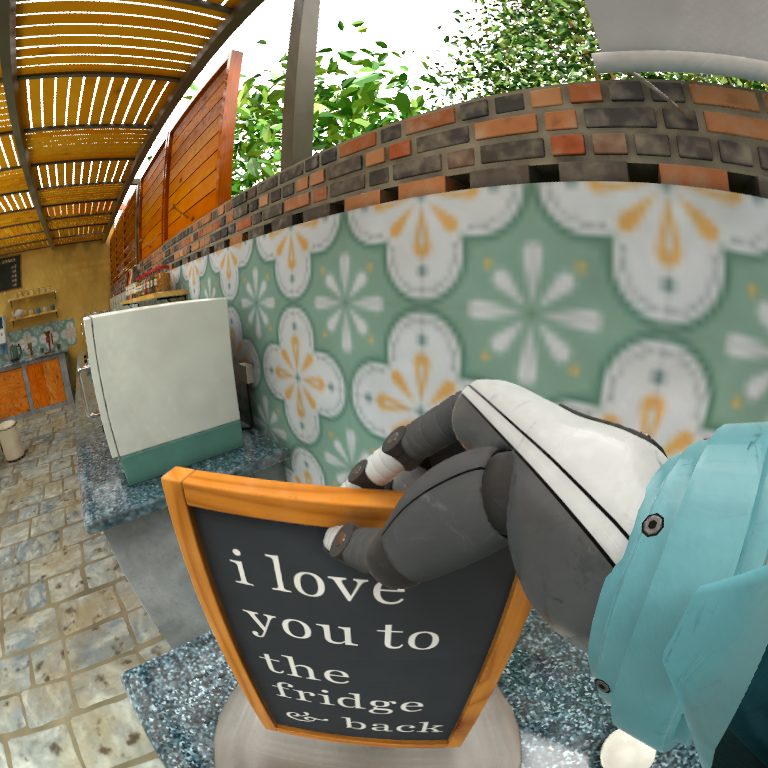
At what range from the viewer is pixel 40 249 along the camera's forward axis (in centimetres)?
322.1

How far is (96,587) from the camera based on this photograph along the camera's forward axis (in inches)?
44.03

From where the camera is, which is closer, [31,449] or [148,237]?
[148,237]

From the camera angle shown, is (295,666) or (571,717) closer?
(295,666)

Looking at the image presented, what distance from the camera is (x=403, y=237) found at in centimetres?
59.0

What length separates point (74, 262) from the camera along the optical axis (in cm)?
373.4

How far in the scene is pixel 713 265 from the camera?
281mm

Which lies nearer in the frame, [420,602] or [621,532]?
[621,532]

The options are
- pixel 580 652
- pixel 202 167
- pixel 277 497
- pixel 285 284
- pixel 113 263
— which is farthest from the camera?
pixel 113 263

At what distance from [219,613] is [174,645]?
1107 millimetres

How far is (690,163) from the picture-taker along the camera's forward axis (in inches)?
10.73

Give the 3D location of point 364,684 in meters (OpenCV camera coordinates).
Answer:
(-0.014, 0.223, 0.194)

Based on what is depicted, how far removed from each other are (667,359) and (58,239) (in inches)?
241.14

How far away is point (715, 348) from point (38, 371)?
19.708 feet

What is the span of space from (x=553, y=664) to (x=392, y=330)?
0.620m

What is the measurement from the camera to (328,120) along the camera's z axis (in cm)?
171.3

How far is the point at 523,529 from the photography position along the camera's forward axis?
6.5 centimetres

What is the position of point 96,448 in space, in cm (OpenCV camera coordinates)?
(-100.5, 22.5, 92.7)

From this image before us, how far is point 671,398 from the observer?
1.171ft

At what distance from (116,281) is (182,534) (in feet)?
17.109

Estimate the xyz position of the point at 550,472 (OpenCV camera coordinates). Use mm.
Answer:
(34, 18, 65)

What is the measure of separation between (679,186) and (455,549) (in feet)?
1.645

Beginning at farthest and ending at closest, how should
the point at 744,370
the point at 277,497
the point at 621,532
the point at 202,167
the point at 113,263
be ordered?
the point at 113,263 → the point at 202,167 → the point at 744,370 → the point at 277,497 → the point at 621,532
